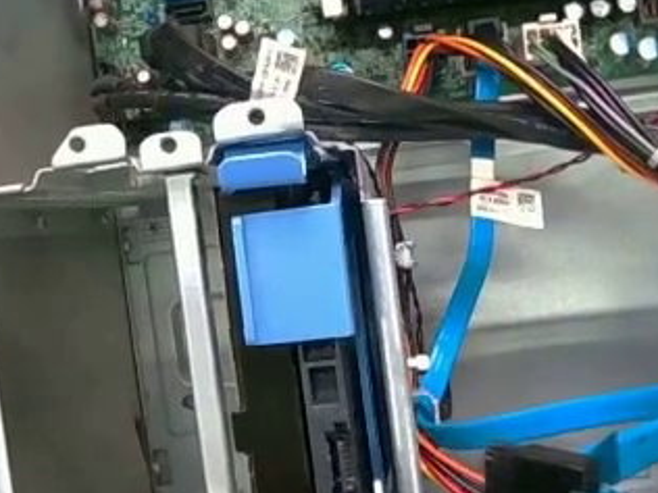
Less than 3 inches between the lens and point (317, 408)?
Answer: no
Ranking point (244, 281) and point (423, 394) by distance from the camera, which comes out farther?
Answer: point (423, 394)
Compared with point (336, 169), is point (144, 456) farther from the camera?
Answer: yes
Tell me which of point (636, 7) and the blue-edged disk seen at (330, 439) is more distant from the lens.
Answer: point (636, 7)
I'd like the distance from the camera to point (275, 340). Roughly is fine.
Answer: 6 inches
